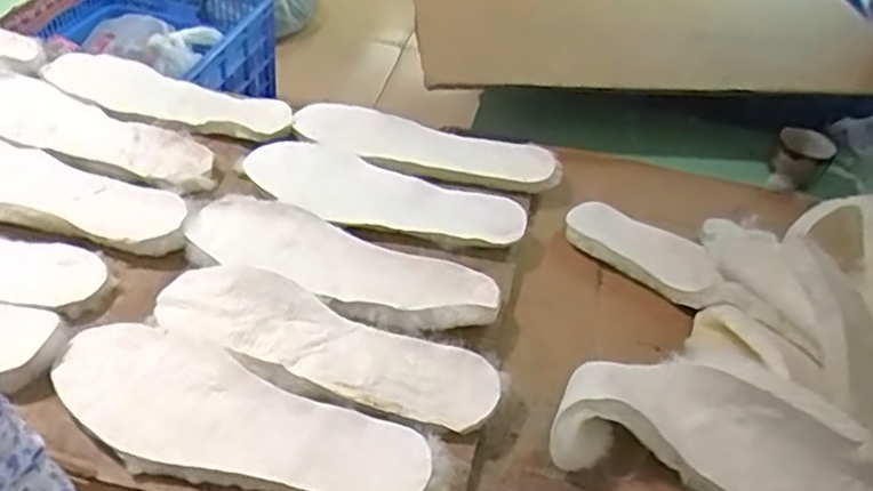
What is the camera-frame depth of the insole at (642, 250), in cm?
70.0
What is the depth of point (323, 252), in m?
0.62
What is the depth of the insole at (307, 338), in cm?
56.4
